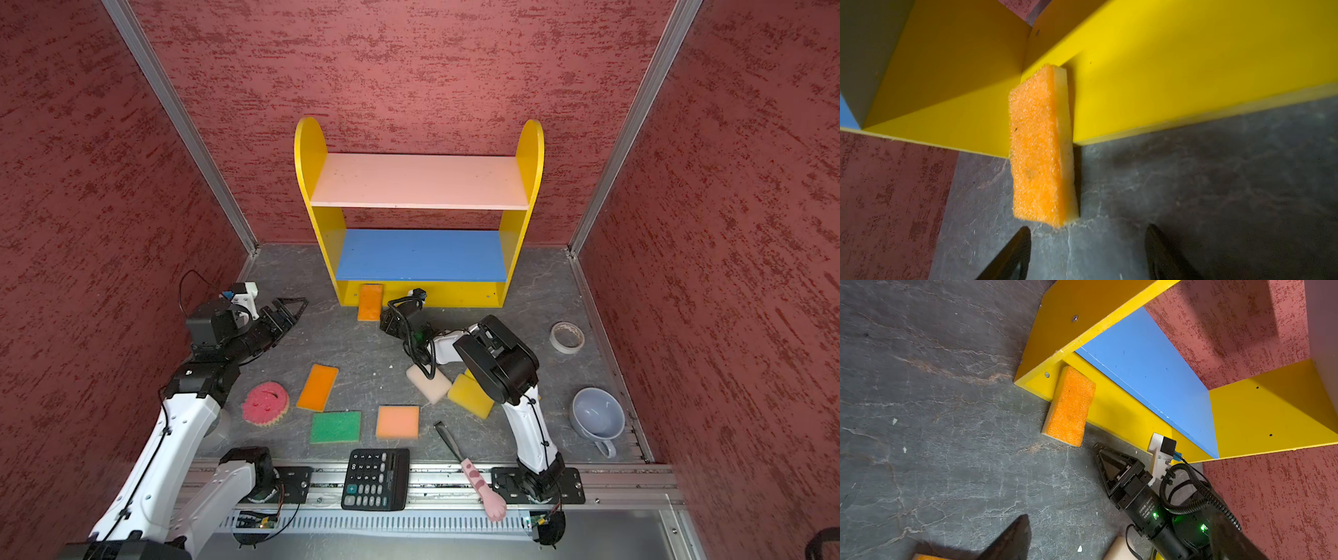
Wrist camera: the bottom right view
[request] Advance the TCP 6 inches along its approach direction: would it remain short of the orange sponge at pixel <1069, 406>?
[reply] Yes.
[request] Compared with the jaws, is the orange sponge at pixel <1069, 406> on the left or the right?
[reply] Left.
